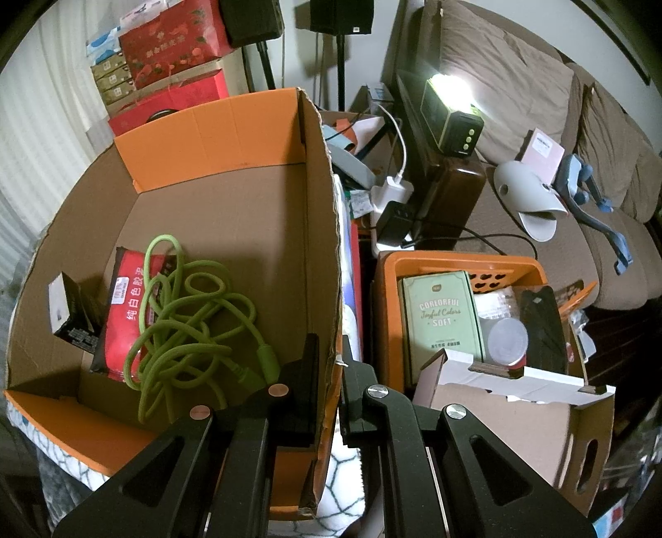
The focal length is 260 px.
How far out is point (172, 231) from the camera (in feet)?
0.763

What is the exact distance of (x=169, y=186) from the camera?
0.274 metres

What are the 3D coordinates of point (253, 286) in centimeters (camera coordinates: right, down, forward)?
(-5.7, 0.9, 19.7)

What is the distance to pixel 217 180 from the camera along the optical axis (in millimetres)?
270

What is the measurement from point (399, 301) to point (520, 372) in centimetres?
15.5

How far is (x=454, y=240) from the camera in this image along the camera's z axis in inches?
16.19

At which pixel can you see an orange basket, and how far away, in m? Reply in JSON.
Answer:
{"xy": [455, 261], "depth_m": 0.284}

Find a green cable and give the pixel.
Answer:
[190,315]

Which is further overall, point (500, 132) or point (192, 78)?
point (500, 132)

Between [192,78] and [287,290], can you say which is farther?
[192,78]

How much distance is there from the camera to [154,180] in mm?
263

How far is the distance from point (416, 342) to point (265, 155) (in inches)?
10.31

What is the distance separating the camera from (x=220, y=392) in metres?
0.148

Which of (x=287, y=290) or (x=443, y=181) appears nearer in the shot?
(x=287, y=290)

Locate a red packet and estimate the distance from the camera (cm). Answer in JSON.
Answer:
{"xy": [124, 306], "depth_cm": 13.9}

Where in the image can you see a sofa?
[517,83]

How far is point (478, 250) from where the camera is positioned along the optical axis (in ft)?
1.398

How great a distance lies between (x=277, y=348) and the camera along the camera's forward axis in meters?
0.172

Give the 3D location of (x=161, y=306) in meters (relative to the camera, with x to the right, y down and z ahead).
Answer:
(-0.116, 0.022, 0.153)

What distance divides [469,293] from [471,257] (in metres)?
0.057

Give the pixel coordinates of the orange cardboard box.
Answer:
(327, 232)

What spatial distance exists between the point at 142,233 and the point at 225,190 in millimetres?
111

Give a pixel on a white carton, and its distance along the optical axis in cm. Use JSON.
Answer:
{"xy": [509, 385], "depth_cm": 17.1}
